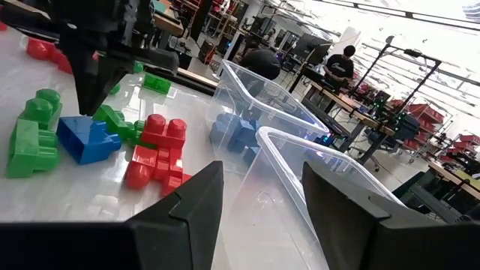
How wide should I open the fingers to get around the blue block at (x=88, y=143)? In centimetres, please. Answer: 7.1
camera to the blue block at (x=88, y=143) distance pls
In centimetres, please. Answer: 29.6
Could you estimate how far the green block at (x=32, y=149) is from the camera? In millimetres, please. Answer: 253
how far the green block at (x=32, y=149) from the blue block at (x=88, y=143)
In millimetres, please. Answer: 55
